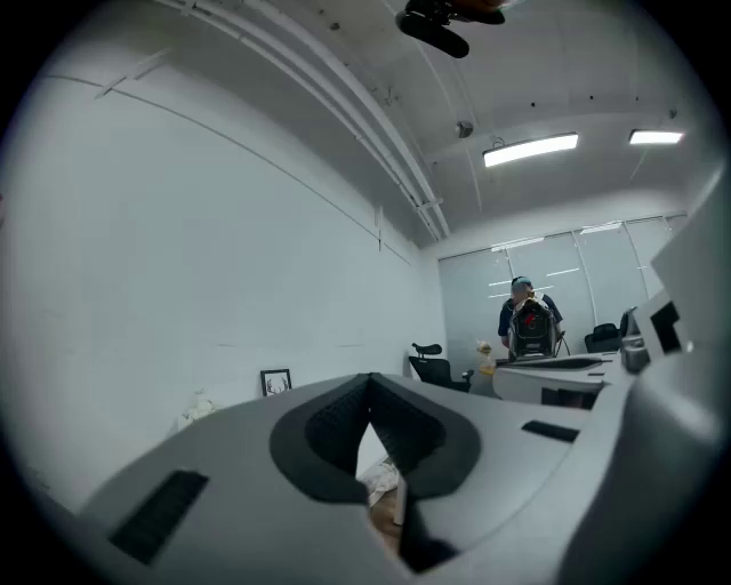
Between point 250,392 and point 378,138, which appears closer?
point 250,392

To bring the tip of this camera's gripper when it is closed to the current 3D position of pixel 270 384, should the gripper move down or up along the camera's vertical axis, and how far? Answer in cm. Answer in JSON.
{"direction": "down", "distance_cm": 38.8}

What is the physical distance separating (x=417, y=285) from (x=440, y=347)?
1.172 m

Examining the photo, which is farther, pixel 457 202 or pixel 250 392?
pixel 457 202

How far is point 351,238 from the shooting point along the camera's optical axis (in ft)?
4.807

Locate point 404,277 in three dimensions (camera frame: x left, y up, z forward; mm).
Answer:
(-525, 219, 2282)

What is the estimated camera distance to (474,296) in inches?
94.98

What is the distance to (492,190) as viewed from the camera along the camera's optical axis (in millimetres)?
2392

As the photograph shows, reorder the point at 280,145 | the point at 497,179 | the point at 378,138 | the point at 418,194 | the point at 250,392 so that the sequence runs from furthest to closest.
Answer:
the point at 497,179 > the point at 418,194 > the point at 378,138 > the point at 280,145 > the point at 250,392

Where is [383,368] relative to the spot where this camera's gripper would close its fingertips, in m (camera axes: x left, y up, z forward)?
(-0.155, -0.663, 1.443)

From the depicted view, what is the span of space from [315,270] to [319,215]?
1.435ft

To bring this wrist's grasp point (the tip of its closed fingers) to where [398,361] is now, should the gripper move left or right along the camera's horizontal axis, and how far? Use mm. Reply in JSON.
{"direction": "right", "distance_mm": 343}

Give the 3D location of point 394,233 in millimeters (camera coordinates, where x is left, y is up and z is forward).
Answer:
(-387, 809, 2240)

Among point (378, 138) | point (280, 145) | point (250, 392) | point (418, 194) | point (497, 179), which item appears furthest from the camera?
point (497, 179)

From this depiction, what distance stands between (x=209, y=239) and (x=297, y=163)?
881 mm

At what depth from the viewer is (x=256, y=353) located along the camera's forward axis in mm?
720

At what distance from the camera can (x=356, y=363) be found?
4.197 ft

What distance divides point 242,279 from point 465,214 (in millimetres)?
3349

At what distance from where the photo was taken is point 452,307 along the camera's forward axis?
8.427 feet

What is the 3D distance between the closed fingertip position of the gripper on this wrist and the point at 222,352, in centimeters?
82.1

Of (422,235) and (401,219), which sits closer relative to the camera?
(401,219)

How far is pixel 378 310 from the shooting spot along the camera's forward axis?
64.49 inches

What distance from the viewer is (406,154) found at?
4.486 ft

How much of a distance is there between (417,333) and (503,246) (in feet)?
6.391

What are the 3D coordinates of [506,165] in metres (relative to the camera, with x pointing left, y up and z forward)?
(-2.269, 2.076, 1.921)

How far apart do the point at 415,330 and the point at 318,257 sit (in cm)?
171.6

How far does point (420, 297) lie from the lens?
2688 mm
